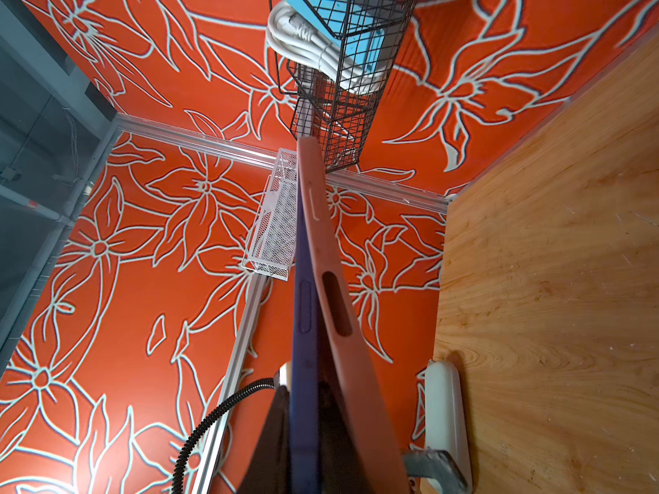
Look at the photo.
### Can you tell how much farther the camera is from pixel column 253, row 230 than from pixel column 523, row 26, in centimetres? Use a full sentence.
Taking pixel column 523, row 26 as the reference, pixel column 253, row 230 is farther away by 34.8 cm.

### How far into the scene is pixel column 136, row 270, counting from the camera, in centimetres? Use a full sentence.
The scene depth at pixel column 136, row 270 is 66.2 cm.

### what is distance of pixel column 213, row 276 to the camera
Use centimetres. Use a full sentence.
Pixel column 213, row 276 sits 68.3 cm from the camera.

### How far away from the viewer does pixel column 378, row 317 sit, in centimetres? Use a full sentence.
The scene depth at pixel column 378, row 317 is 70.8 cm.

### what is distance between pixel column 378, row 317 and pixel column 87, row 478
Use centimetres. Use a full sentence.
The direct distance between pixel column 378, row 317 and pixel column 87, row 478 works out to 71.5 cm.

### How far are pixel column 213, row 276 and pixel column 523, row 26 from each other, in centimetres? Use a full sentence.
A straight line from pixel column 213, row 276 to pixel column 523, row 26 would be 70.8 cm long.

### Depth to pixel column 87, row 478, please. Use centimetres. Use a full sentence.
The depth of pixel column 87, row 478 is 54.8 cm.

